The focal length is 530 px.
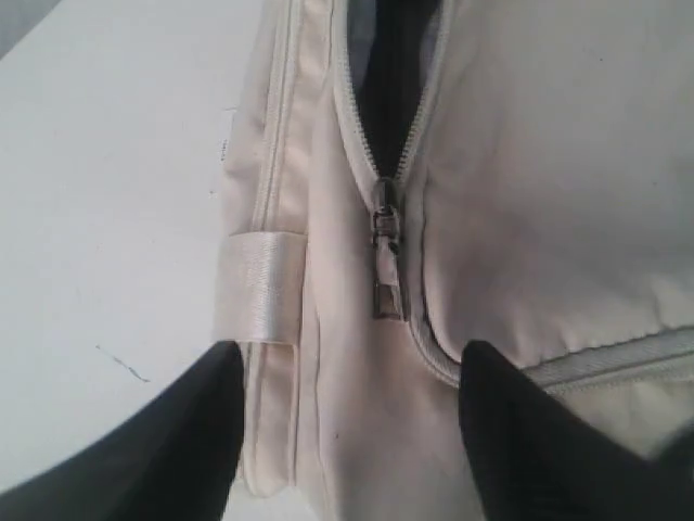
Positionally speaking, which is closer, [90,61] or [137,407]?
[137,407]

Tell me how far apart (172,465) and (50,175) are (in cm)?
38.6

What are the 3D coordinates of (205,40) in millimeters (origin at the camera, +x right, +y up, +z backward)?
(-113, 158, -433)

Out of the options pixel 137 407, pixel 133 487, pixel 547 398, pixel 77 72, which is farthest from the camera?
pixel 77 72

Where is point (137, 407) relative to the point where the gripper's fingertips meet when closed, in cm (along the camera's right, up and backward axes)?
(-12.7, -7.1, -20.5)

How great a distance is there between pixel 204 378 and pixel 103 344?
282 millimetres

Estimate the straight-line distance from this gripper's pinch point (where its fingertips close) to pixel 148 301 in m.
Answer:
0.267

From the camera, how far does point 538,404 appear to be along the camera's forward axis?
3.48 inches

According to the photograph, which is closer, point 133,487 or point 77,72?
point 133,487

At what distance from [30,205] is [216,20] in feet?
0.666

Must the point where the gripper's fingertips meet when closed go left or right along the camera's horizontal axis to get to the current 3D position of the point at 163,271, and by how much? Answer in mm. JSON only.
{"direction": "left", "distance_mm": 124}

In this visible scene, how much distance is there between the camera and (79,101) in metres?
0.424

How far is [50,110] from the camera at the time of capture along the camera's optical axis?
0.424 metres

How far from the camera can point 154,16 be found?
451 millimetres

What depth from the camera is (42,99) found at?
0.429 m

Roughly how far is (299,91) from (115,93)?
0.871ft

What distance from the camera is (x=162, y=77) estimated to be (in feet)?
1.394

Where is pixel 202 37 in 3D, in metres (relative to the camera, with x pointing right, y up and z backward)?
(-0.116, 0.161, -0.436)

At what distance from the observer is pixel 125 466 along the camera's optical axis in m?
0.070

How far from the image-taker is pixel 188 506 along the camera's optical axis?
0.082 m

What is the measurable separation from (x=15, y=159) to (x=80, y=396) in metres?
0.195

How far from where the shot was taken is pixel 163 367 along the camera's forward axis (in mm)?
333

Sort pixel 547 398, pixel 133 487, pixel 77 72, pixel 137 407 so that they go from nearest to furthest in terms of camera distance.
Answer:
pixel 133 487, pixel 547 398, pixel 137 407, pixel 77 72

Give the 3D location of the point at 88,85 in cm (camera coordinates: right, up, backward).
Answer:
(-20.5, 12.1, -43.0)

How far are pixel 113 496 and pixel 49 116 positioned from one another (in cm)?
43.1

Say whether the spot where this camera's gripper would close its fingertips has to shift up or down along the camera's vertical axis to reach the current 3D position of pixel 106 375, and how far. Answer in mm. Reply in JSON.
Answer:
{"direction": "down", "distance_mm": 54}
